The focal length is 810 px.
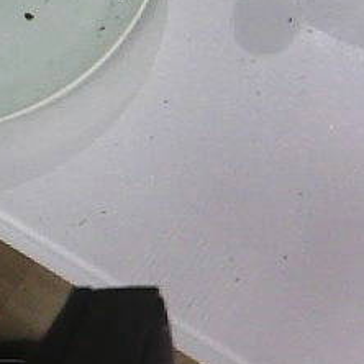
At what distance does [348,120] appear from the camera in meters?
0.34

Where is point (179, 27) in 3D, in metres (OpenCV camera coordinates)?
(-0.001, -0.069, 0.361)

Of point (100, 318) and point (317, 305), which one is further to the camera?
point (317, 305)

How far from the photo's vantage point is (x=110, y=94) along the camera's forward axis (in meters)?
0.36

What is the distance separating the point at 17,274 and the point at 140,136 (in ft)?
2.91

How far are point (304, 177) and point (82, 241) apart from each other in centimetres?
9.5

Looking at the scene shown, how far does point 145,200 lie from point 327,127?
8.3cm

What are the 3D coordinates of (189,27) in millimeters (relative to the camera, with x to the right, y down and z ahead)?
(3, -69, 361)

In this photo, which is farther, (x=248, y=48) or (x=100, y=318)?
(x=248, y=48)

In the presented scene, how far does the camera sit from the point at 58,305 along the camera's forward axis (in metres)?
1.18

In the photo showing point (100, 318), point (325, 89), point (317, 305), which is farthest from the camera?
point (325, 89)

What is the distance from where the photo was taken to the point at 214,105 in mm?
350

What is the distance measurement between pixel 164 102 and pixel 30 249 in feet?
0.27

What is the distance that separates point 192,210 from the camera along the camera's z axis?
340 millimetres

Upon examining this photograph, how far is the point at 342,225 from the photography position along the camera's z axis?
0.33 meters

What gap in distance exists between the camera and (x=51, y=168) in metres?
0.35

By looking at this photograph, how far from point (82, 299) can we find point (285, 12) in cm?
26.6

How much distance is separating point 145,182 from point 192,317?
0.195ft

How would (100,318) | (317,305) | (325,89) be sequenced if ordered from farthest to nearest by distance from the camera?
(325,89) > (317,305) > (100,318)

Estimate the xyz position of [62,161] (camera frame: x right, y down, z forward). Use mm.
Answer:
(-50, -9, 353)

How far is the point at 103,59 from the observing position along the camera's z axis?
1.124 feet

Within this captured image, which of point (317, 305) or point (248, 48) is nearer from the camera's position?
point (317, 305)

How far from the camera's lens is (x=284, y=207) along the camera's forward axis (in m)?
0.34
